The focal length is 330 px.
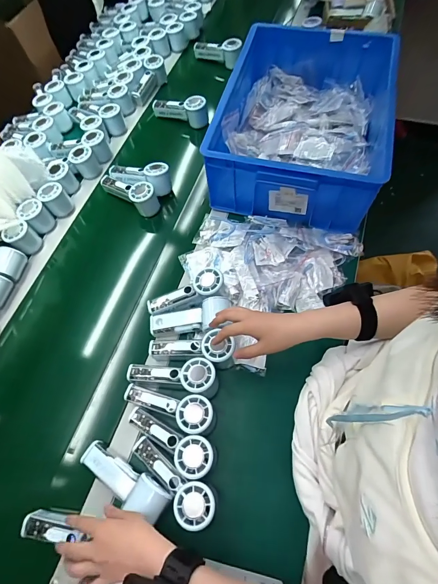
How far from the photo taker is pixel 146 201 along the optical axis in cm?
74.4

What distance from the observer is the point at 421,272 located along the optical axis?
4.372 ft

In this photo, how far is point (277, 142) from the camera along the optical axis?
723 mm

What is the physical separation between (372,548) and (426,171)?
178.9 centimetres

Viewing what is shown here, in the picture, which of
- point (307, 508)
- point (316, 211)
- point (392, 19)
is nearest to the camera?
point (307, 508)

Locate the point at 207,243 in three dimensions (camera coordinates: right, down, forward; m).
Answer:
(-0.025, -0.106, 0.715)

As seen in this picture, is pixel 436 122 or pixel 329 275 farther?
pixel 436 122

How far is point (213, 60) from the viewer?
990mm

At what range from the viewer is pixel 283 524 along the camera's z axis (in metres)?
0.498

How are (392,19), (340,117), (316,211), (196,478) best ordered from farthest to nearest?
(392,19)
(340,117)
(316,211)
(196,478)

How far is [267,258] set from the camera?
0.664 meters

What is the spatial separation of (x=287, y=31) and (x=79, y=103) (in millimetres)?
581

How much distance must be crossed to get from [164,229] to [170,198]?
80 millimetres

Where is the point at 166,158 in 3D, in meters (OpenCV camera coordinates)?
(-0.171, -0.434, 1.069)

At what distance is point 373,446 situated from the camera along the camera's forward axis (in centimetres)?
26.0

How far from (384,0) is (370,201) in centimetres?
75.2

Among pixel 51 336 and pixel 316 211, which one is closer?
pixel 316 211

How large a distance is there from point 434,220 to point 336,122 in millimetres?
1211

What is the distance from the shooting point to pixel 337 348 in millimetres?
519

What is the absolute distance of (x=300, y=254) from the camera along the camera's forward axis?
671 millimetres

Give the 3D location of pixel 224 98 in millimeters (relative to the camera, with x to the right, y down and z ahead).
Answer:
(12, -438, 749)

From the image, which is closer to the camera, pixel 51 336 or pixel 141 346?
pixel 141 346

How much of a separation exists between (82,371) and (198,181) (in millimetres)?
695
